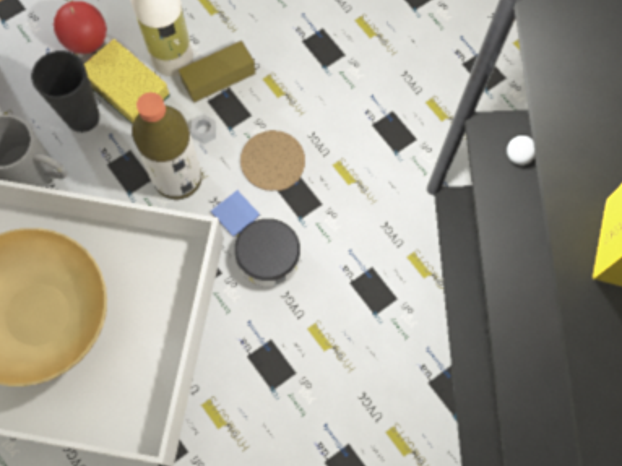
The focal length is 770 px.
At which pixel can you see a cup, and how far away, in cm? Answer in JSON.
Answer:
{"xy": [64, 80], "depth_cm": 103.5}

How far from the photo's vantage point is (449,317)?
38.56 inches

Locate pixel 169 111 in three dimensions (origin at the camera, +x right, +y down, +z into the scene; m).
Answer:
(-0.162, -0.139, 0.898)

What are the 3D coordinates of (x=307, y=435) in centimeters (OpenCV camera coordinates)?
(-0.4, 25.1, 93.3)

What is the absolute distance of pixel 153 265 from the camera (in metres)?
1.004

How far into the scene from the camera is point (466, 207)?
1.032m

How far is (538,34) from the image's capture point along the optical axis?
0.644m

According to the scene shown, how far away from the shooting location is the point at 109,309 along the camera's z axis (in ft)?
3.225

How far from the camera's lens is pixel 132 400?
0.943 metres

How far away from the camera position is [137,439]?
3.041 ft

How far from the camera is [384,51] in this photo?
44.16 inches
